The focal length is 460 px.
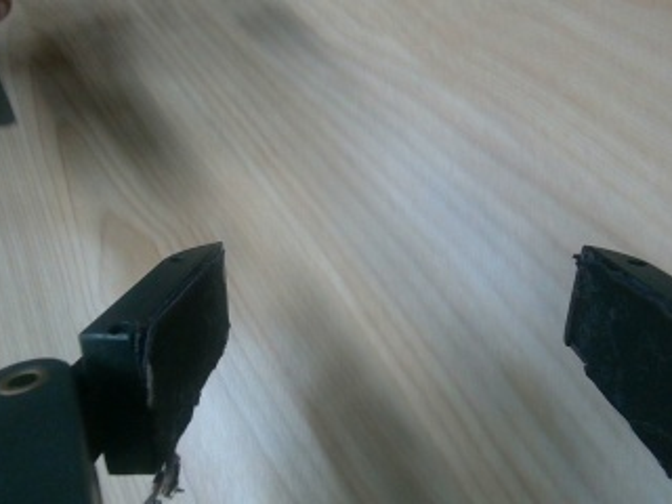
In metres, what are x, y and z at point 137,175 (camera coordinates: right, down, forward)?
(-0.074, -0.029, 0.173)

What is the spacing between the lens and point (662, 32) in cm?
16.6

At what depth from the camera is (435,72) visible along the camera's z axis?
17.4 centimetres

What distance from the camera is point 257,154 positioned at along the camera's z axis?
0.169 meters

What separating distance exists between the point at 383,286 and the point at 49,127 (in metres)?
0.158

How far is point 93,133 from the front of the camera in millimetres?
187

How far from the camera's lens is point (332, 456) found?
0.384 feet

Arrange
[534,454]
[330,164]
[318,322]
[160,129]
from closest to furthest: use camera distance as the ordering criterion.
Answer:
[534,454] < [318,322] < [330,164] < [160,129]

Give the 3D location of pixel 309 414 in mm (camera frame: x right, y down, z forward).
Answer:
(-7, 44, 123)

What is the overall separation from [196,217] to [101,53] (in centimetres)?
11.0

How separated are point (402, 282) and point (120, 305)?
8.5cm

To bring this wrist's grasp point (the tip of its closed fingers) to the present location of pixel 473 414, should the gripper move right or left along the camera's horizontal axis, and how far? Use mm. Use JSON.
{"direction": "right", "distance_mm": 23}

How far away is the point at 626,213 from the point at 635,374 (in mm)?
77

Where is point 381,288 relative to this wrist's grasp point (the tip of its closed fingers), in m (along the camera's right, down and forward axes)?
(0.001, 0.003, 0.025)

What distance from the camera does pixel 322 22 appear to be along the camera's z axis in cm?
19.8

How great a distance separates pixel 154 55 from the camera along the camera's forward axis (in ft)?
0.671

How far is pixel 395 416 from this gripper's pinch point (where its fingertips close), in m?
0.036

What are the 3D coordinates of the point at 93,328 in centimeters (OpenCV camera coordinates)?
(-3.3, 1.1, 6.3)

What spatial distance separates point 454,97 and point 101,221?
0.445 ft

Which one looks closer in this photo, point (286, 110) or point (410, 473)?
point (410, 473)

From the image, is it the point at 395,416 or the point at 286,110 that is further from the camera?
the point at 286,110

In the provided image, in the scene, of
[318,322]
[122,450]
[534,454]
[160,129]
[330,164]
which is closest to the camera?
[122,450]

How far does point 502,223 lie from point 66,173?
16.3 cm

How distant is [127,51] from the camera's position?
20.8 centimetres

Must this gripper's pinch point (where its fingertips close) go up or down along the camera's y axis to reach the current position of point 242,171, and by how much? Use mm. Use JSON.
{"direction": "up", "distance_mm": 38}

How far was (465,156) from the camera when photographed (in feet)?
0.505

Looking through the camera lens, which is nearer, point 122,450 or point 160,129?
point 122,450
